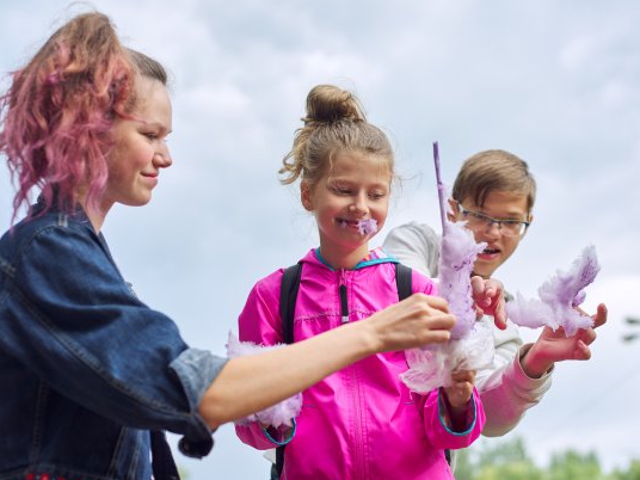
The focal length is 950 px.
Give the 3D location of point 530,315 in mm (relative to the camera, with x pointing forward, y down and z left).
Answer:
(3403, 271, -753)

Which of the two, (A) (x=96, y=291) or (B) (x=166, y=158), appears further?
(B) (x=166, y=158)

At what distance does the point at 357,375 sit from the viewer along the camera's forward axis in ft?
11.3

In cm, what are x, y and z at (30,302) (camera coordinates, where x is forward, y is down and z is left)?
(243, 16, 74)

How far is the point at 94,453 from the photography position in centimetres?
249

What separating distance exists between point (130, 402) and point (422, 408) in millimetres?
1346

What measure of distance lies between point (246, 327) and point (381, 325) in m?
1.26

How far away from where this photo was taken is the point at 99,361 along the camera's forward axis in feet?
7.70

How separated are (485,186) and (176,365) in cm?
267

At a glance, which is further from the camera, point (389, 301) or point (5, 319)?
point (389, 301)

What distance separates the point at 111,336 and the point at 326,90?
6.54 feet

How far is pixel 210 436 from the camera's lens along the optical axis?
2.40 meters

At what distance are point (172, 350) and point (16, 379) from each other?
444 millimetres

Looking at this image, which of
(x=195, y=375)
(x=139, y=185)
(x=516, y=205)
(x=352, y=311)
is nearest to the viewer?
(x=195, y=375)

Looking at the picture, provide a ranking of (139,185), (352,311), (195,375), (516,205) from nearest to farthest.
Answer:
(195,375), (139,185), (352,311), (516,205)

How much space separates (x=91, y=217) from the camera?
2.74 metres

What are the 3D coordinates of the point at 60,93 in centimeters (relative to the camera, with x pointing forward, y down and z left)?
(261, -40, 71)

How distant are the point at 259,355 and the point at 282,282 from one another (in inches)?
49.4

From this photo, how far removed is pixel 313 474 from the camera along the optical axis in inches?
131

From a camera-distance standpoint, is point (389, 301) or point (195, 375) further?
point (389, 301)

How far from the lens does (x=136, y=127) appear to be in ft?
9.11

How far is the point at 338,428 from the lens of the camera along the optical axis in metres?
3.34

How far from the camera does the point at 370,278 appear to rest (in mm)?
3660
